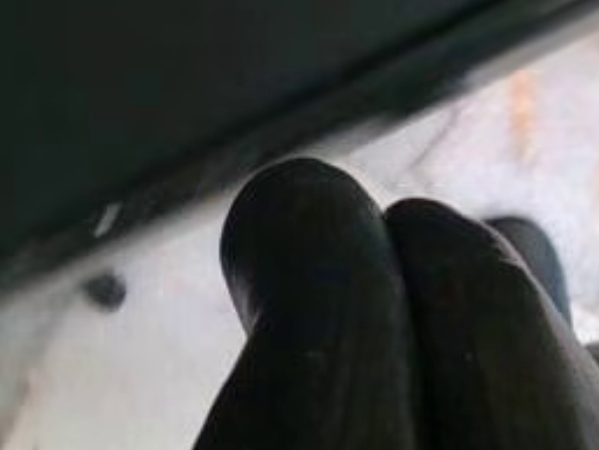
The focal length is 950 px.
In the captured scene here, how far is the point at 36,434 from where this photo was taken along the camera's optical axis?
0.652 meters

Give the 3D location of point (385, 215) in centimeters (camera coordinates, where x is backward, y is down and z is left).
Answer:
(-9.2, -0.1, -0.8)

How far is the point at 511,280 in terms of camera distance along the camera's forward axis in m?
0.075

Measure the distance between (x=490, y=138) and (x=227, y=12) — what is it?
0.429 m

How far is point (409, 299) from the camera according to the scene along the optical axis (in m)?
0.075

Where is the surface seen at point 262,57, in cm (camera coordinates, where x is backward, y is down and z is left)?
(-20.5, -3.6, 0.8)

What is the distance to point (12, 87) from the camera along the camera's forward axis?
0.209 meters

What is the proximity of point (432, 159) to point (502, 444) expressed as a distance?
0.560 metres

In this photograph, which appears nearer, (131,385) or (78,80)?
(78,80)

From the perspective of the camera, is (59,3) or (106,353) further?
(106,353)

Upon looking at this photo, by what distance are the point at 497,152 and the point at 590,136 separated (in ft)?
0.200

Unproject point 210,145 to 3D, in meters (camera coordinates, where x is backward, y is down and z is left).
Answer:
(-0.208, -0.017, 0.020)

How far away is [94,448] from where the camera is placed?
2.134 ft

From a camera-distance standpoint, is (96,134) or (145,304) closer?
(96,134)

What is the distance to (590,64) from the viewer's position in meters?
0.604

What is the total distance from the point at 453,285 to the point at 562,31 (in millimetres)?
150

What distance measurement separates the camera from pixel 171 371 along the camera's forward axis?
638 millimetres

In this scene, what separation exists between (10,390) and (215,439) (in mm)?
624

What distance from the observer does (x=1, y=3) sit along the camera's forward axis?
8.19 inches

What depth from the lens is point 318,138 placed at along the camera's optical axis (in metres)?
0.207
